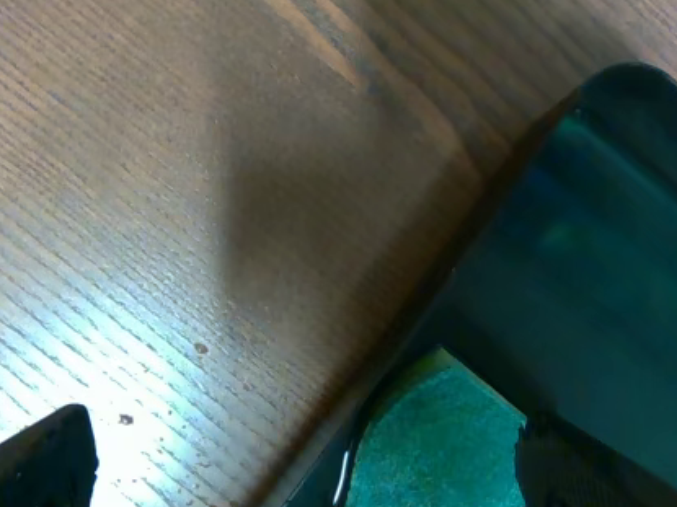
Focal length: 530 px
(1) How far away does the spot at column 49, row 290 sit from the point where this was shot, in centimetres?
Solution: Roughly 18.8 cm.
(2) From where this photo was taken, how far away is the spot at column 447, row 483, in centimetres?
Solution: About 18.7 cm.
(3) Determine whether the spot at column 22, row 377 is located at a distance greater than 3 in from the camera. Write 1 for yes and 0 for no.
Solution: 1
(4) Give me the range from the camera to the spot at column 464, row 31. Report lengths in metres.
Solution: Around 0.217 m.
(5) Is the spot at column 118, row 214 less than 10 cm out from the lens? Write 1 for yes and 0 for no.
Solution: 0
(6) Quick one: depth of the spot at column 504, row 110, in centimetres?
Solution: The spot at column 504, row 110 sits about 22.1 cm away.
